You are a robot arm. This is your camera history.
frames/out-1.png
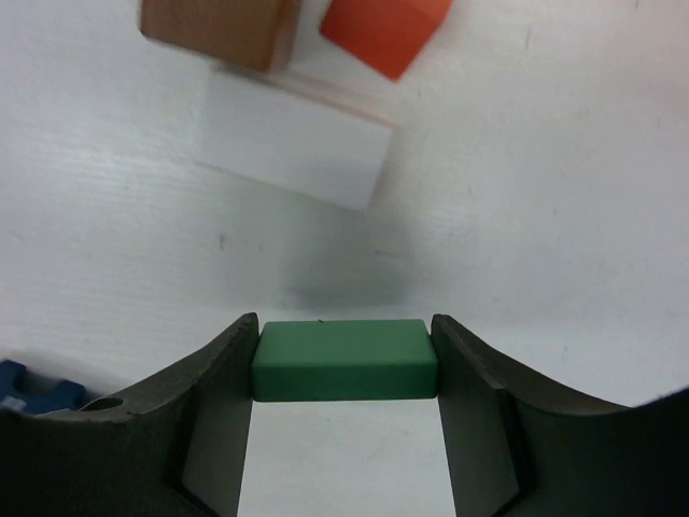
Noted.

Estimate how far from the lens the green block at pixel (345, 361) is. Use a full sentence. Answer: From the viewpoint of this photo, the green block at pixel (345, 361) is 122 mm away.
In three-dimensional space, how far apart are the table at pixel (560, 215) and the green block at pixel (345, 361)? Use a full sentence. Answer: Measured point to point, the table at pixel (560, 215) and the green block at pixel (345, 361) are 99 mm apart.
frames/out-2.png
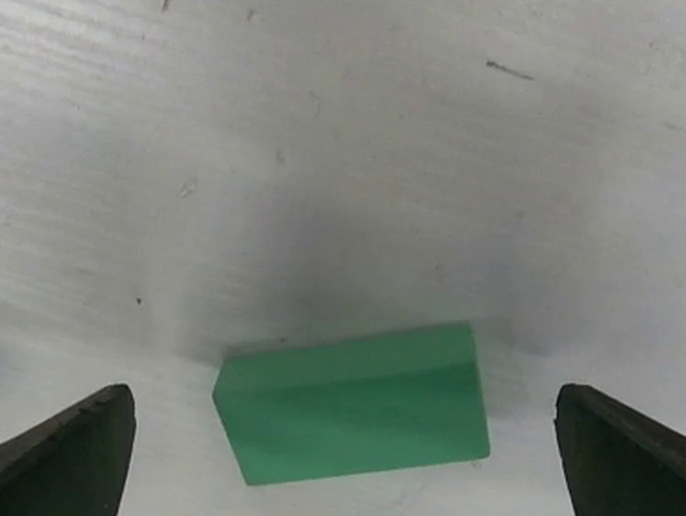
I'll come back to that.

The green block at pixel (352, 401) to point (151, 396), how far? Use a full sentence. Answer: The actual distance between the green block at pixel (352, 401) and point (151, 396) is close to 53 mm.
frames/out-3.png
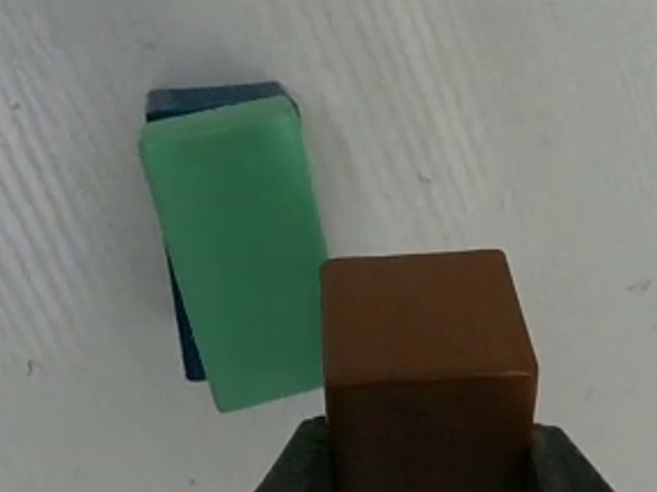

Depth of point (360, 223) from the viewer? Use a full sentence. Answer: From where the picture was taken, point (360, 223) is about 225 mm away.
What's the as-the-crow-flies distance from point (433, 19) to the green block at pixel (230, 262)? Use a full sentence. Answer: The Euclidean distance from point (433, 19) to the green block at pixel (230, 262) measures 79 mm.
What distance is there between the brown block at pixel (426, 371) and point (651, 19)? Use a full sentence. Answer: From the brown block at pixel (426, 371) to point (651, 19) it is 141 mm.
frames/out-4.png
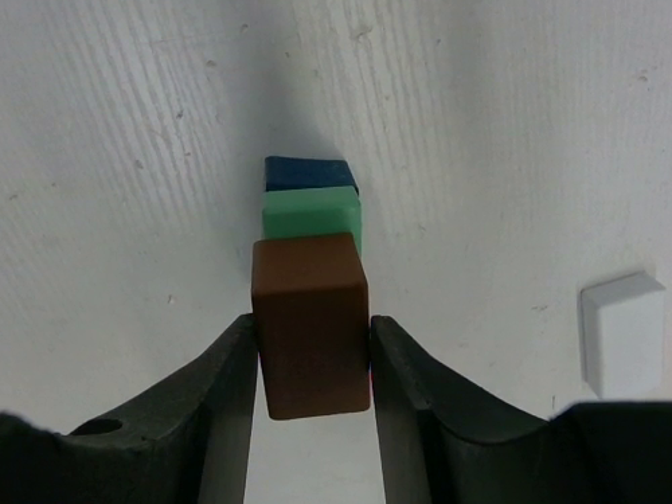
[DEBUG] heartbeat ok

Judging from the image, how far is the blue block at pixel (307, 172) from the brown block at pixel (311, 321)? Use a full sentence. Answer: The blue block at pixel (307, 172) and the brown block at pixel (311, 321) sit about 65 mm from each other.
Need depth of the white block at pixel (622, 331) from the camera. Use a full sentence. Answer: The range from the camera to the white block at pixel (622, 331) is 230 mm.
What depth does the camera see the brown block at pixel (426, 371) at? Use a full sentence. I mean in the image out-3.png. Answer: Along the camera's viewing axis, the brown block at pixel (426, 371) is 121 mm out.
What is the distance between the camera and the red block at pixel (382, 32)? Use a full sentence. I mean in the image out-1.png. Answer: The z-distance from the camera to the red block at pixel (382, 32) is 124 mm.
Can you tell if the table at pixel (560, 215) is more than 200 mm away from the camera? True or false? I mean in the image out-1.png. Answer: false
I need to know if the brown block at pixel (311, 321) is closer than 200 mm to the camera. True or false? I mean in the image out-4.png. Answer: true
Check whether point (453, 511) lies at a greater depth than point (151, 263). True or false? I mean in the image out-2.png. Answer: true
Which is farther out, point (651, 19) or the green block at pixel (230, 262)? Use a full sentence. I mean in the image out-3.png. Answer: Of point (651, 19) and the green block at pixel (230, 262), the one with the larger depth is point (651, 19).
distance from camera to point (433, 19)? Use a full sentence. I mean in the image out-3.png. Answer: Point (433, 19) has a depth from the camera of 213 mm.
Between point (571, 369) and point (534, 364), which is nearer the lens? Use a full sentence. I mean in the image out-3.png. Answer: Looking at point (534, 364) and point (571, 369), what sits nearer the lens is point (534, 364).
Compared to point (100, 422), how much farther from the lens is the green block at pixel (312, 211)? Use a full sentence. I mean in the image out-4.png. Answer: How much farther the green block at pixel (312, 211) is than point (100, 422) from the camera: 80 mm.
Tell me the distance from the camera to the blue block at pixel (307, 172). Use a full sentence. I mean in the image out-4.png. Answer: The camera is separated from the blue block at pixel (307, 172) by 183 mm.
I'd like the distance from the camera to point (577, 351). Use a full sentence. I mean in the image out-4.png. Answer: The z-distance from the camera to point (577, 351) is 251 mm.
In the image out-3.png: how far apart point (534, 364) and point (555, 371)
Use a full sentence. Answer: Point (534, 364) and point (555, 371) sit about 133 mm from each other.
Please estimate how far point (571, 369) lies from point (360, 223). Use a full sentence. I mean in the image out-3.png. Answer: Point (571, 369) and point (360, 223) sit about 76 mm from each other.
